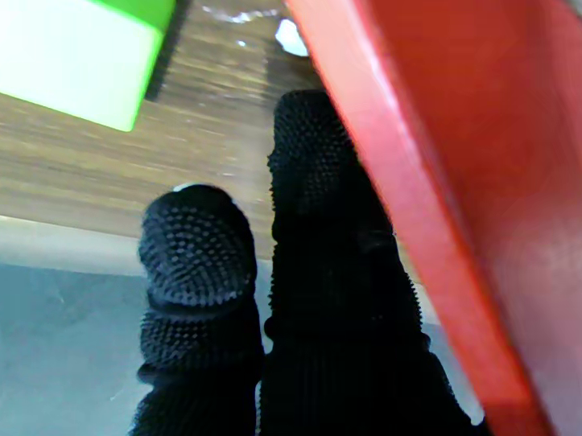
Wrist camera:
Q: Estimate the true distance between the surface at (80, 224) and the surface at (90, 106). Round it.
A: 23 cm
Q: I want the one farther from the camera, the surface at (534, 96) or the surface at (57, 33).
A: the surface at (57, 33)
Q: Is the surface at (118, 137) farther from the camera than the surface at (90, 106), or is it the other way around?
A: the surface at (118, 137)
